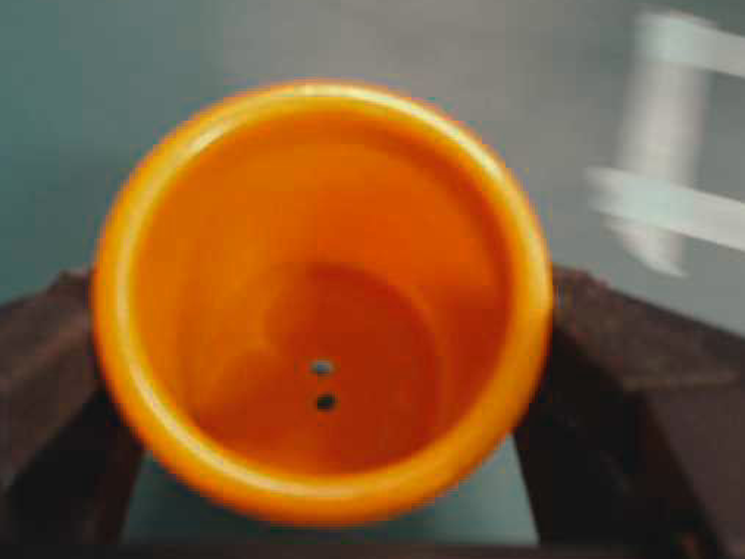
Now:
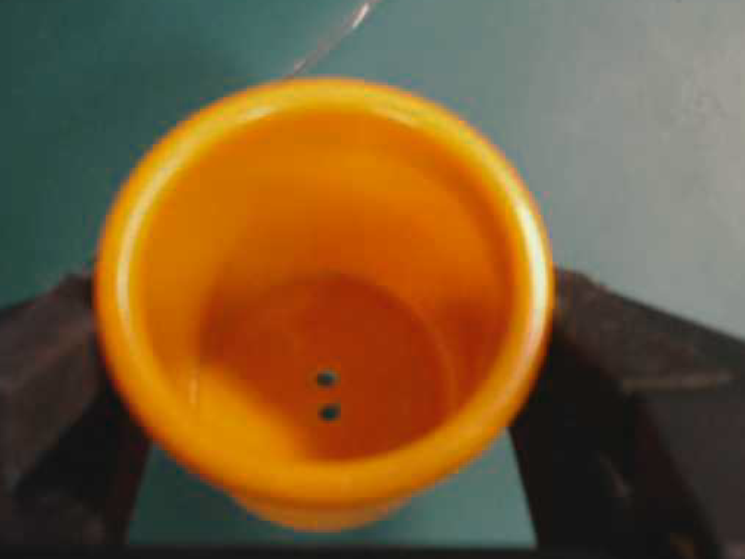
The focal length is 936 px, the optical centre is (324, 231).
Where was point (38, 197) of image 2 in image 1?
out of view
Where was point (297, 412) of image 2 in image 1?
moved
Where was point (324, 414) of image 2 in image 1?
moved
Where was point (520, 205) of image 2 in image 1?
moved
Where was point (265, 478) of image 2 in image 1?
moved
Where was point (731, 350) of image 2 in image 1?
on the gripper
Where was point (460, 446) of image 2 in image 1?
moved
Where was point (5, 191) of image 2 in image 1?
out of view
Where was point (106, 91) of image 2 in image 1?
out of view
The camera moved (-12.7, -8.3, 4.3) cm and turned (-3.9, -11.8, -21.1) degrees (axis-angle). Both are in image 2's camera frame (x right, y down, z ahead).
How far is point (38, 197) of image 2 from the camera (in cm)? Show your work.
Same point in image 1: out of view, so can't triangulate
Depth ≈ 18.3 cm
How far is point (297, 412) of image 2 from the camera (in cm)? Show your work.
Same point in image 1: it moved, so can't triangulate
Depth ≈ 15.6 cm
